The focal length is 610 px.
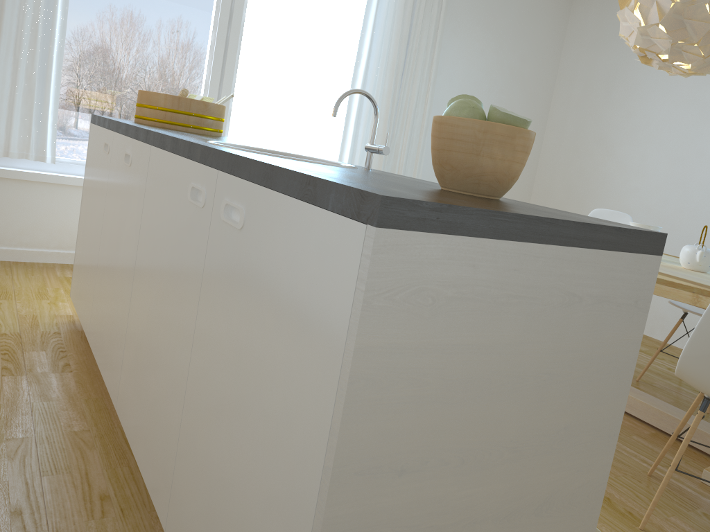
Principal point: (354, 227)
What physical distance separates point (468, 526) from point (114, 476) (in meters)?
1.15

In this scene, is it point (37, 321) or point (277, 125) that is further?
point (277, 125)

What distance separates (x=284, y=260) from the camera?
95cm

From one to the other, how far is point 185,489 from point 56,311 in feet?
6.50

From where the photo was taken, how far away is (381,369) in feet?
2.61

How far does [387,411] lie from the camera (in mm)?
815

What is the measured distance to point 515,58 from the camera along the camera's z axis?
5.31 m

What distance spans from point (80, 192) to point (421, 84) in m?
2.59

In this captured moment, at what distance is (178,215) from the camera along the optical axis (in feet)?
4.80

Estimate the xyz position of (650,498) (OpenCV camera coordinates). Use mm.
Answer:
(1015, 933, 2111)

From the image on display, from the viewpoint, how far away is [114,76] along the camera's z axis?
3803 mm

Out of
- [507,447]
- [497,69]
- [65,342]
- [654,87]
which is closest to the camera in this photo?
[507,447]

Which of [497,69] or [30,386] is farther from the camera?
[497,69]

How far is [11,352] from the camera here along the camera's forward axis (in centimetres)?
238

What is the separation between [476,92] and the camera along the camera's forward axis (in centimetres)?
517

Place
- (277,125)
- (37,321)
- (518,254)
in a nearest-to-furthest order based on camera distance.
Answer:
(518,254), (37,321), (277,125)

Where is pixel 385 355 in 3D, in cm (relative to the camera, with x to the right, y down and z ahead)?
(4, 17, 79)

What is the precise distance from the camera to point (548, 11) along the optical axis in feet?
17.7

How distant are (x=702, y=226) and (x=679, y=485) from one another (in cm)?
267

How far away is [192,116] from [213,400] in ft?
5.43

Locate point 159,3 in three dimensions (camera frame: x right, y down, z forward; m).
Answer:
(-1.23, -1.41, 3.85)

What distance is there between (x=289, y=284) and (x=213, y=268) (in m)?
0.35

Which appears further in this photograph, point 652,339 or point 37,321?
point 652,339
